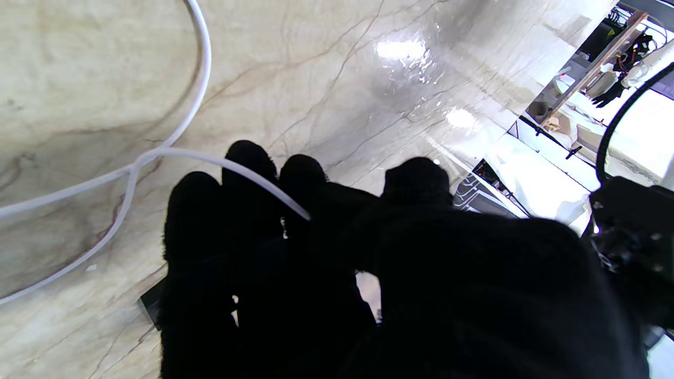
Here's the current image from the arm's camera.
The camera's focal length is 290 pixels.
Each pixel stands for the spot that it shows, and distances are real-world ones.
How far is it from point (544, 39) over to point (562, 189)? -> 417.0 cm
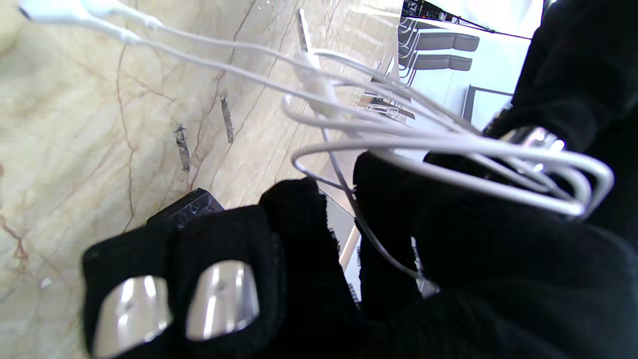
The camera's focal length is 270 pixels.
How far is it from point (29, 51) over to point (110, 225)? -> 10.7 cm
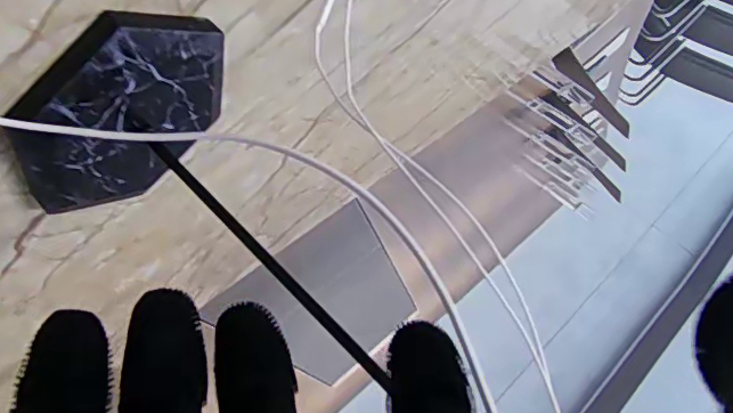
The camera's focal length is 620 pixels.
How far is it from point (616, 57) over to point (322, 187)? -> 74.6 cm
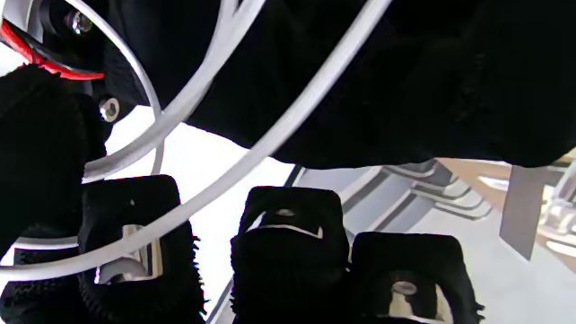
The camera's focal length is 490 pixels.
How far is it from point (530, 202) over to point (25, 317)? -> 69.2 cm
